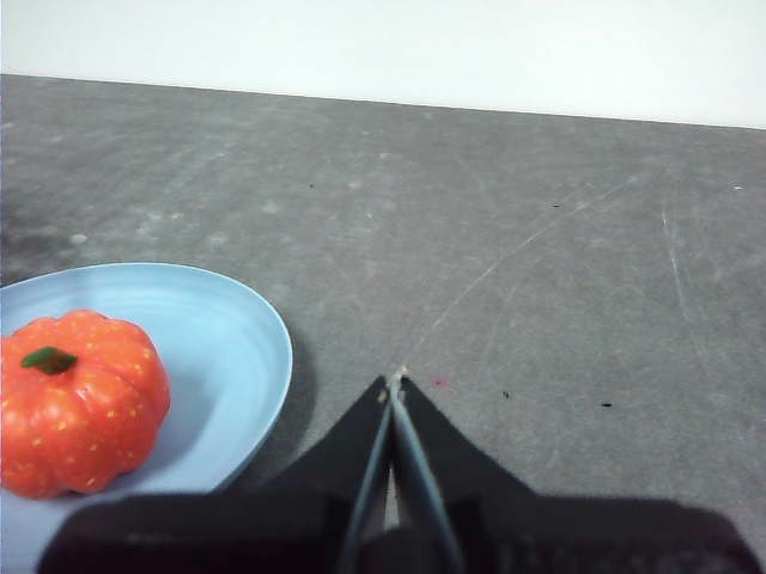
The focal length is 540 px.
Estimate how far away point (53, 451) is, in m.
0.20
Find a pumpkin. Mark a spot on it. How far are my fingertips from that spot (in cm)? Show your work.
Where the fingertips would meet: at (392, 389), depth ≈ 13.4 cm
Pumpkin: at (86, 394), depth ≈ 20.5 cm
Ahead = object depth − fingertip depth = 20.5 − 13.4 = 7.1 cm
Right of the fingertips ≈ -11.6 cm
Down from the fingertips ≈ 1.5 cm
Distance = √(ahead² + right² + down²) = √(7.1² + (-11.6)² + 1.5²) = 13.7 cm
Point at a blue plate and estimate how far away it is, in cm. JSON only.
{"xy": [222, 341], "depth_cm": 31.0}
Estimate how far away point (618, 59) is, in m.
0.67
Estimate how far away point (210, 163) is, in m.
0.53
